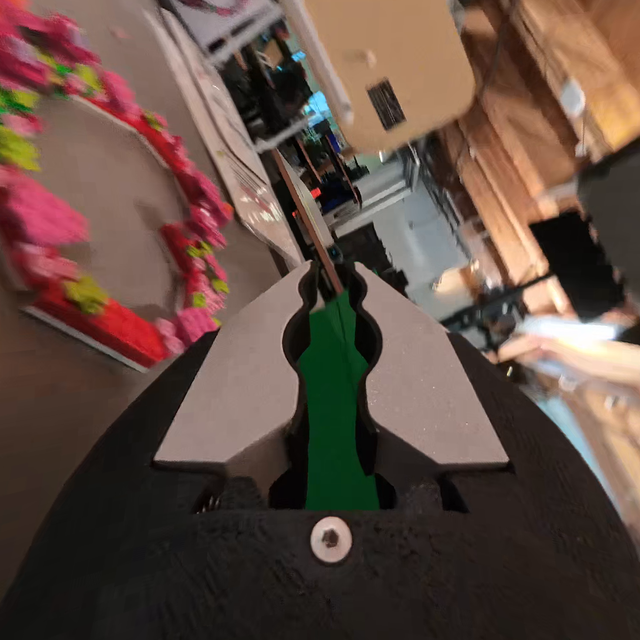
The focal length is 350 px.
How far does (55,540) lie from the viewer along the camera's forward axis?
5.8 cm

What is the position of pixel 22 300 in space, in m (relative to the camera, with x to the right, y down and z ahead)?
(-0.096, -0.007, 0.118)

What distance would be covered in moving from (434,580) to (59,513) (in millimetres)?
59

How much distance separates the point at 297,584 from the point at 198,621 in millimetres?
12

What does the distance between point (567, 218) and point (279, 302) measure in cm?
55.9

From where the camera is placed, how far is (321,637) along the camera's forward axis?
4.4 cm

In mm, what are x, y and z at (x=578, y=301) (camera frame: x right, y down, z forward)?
(383, -31, 500)

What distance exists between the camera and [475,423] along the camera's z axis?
0.234ft

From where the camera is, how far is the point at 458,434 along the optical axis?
0.228ft

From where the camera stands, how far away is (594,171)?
0.405 metres

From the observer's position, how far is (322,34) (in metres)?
0.469

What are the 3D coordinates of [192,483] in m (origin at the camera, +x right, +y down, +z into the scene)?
(-0.022, 0.028, 0.064)

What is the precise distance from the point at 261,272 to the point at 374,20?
430mm

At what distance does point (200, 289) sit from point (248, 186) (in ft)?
0.980

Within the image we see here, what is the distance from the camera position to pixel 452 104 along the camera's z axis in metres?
0.524

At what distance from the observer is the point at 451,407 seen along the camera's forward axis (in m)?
0.075

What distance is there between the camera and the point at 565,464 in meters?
0.064
